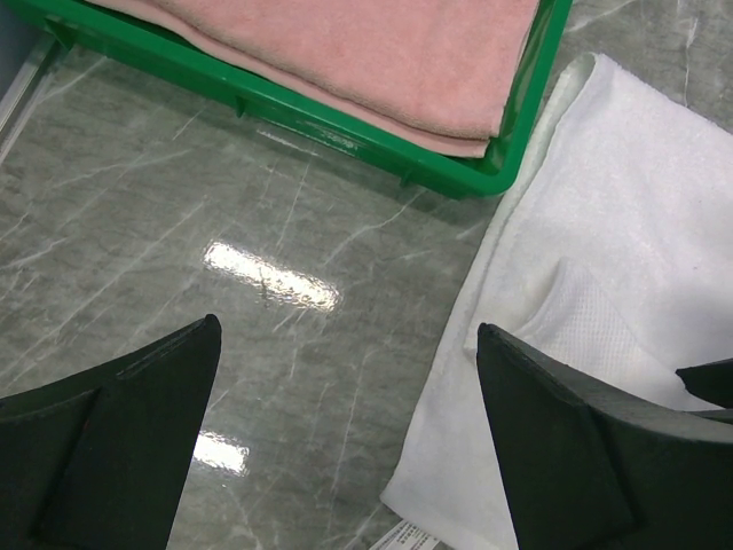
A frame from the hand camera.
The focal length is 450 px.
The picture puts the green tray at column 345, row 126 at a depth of 271 mm.
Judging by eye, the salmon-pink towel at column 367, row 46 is 319 mm from the camera.
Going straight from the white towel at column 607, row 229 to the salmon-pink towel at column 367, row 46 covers 230 mm.
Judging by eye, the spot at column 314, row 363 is 309 mm from the camera.
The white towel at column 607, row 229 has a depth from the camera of 349 mm.
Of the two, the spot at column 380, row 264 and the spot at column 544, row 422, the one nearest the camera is the spot at column 544, row 422.
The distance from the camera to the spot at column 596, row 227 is 349 mm.
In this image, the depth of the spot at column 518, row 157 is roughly 287 mm.
